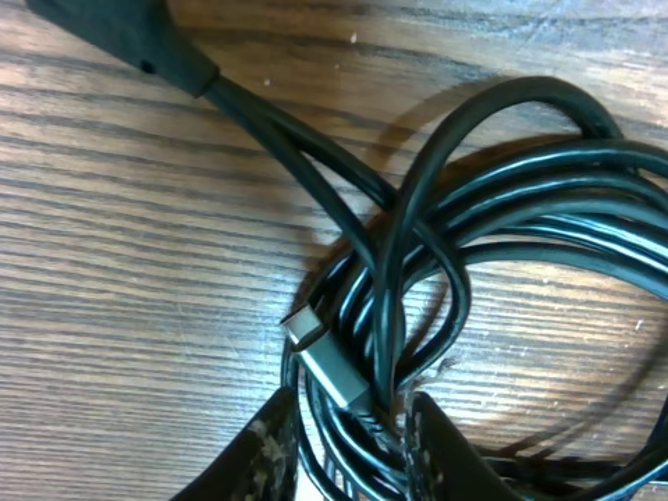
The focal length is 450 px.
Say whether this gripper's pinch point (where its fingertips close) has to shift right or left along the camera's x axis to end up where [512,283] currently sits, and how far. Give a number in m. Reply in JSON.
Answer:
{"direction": "right", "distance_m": 0.042}

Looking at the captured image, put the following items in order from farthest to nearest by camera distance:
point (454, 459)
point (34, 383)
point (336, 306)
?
point (34, 383)
point (336, 306)
point (454, 459)

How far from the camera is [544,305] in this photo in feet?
0.381

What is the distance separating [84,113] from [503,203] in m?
0.091

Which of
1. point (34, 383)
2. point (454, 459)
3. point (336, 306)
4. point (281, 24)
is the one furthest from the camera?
point (34, 383)

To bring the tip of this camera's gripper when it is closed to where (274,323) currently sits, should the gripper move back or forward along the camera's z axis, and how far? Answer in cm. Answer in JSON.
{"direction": "forward", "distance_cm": 2.7}

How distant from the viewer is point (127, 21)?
8.3 centimetres

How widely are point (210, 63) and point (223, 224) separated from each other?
3.6cm

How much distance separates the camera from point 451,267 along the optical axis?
9.9cm

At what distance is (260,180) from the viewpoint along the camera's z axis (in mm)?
103

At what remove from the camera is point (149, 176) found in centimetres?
10.4

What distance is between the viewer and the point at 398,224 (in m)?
0.094

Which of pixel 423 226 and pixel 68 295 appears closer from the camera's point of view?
pixel 423 226

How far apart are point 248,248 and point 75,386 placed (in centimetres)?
7.2

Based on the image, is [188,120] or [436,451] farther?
[188,120]

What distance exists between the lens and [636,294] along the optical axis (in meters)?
0.114

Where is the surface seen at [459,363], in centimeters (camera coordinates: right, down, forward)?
(3.6, 3.2, 12.7)

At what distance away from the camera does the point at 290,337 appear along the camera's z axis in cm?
10.6

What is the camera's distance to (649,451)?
0.123m

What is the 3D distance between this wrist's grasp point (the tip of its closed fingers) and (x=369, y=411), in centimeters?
1.8

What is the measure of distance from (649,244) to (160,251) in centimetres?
11.2

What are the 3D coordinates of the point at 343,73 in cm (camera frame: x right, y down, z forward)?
(0.2, -3.6, 9.1)

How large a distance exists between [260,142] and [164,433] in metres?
0.103

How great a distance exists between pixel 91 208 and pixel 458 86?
8.7 cm

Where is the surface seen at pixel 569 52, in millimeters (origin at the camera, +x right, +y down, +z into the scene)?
(47, -40, 87)

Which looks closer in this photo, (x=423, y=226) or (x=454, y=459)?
(x=454, y=459)

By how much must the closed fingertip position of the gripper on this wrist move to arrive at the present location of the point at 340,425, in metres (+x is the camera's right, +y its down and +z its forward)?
(-0.002, 0.013, 0.026)
